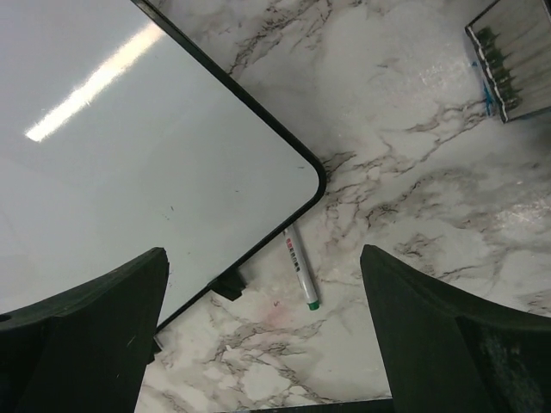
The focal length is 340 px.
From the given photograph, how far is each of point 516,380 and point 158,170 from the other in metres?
0.229

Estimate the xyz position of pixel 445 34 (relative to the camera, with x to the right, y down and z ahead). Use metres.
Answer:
(0.111, -0.115, 0.221)

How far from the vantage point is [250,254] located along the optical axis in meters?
0.279

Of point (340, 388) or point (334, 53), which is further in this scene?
point (340, 388)

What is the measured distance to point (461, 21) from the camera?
21.6 centimetres

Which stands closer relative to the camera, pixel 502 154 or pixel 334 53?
pixel 502 154

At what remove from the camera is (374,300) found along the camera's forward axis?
13.0 centimetres

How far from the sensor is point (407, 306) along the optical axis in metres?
0.100

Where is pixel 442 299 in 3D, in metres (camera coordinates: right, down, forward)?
(0.043, 0.024, 0.086)

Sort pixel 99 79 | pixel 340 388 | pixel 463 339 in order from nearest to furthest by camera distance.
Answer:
1. pixel 463 339
2. pixel 99 79
3. pixel 340 388

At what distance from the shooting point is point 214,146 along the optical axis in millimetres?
229

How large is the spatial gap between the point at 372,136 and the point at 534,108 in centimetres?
9.8

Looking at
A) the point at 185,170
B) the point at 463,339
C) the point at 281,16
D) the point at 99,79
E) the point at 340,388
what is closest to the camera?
the point at 463,339

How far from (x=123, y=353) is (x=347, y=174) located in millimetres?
204

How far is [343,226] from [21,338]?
0.774ft

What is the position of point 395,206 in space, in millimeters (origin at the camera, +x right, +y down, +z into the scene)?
(90, -1, 257)

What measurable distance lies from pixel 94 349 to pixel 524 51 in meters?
0.227

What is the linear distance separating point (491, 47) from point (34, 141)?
30.0 cm

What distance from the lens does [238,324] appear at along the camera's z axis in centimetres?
34.0

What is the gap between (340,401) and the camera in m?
0.312

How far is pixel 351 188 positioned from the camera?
26.7cm

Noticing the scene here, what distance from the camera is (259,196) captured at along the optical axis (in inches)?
9.82

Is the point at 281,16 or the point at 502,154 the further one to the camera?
the point at 281,16
